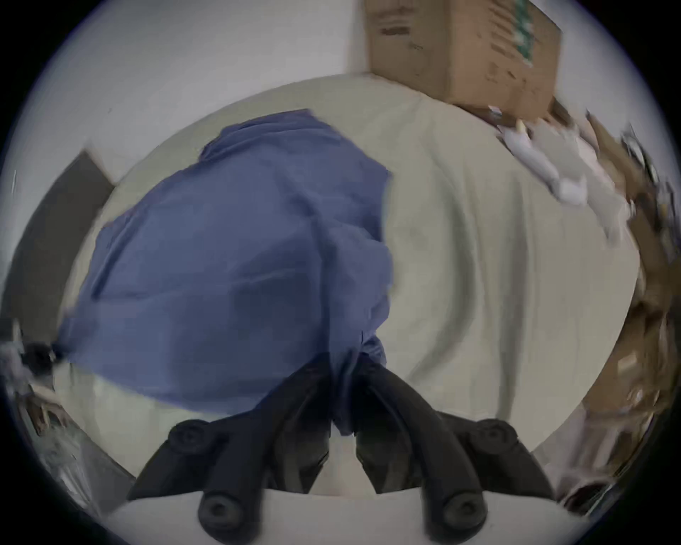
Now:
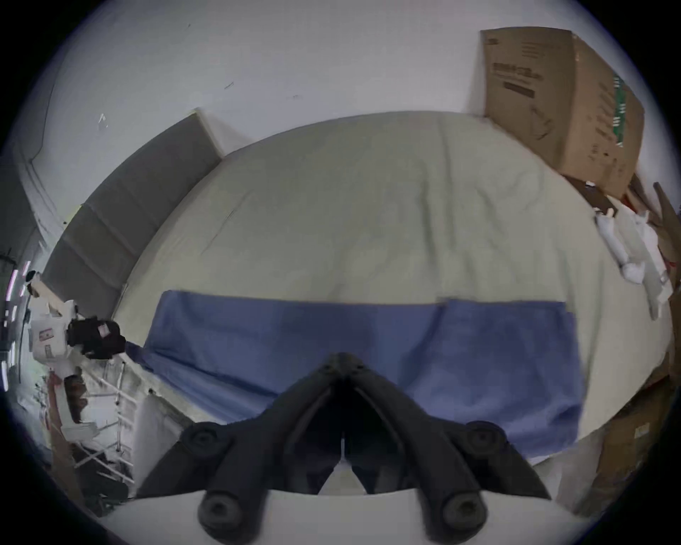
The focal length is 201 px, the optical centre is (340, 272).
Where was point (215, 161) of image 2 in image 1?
[109, 190]
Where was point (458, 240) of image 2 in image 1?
[246, 214]
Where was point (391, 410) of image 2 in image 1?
on the gripper
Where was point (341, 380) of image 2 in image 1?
on the gripper
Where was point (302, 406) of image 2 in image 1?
on the gripper
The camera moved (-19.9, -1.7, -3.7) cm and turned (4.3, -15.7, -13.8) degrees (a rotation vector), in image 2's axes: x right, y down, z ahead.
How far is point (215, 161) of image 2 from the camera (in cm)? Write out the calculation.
Same point in image 1: (109, 190)
Lens distortion: too large to triangulate
Depth by eye ≈ 91.7 cm
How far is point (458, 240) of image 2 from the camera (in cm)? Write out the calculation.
Same point in image 1: (246, 214)
Lens distortion: too large to triangulate
Depth by eye ≈ 25.7 cm
